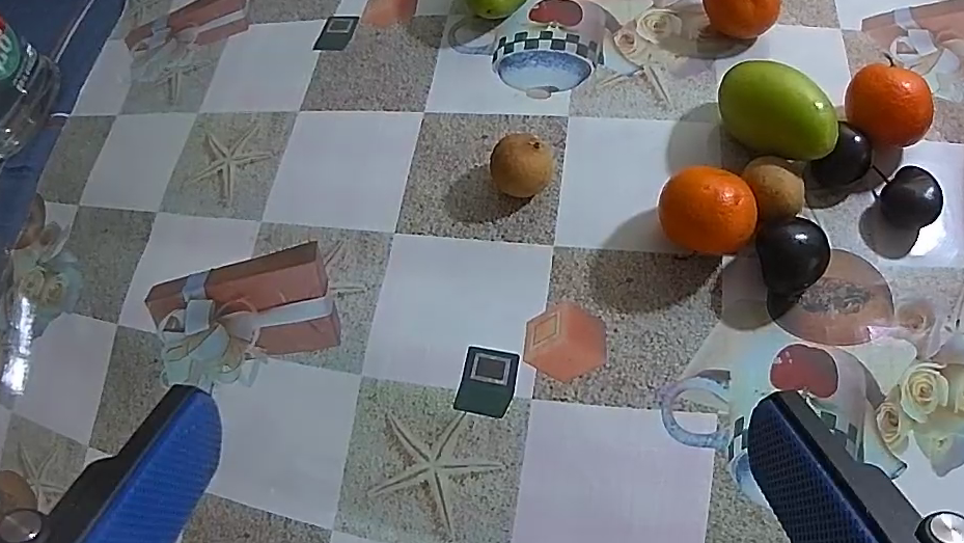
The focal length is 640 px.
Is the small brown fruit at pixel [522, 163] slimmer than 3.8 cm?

yes

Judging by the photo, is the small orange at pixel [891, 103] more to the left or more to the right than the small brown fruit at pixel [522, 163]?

right

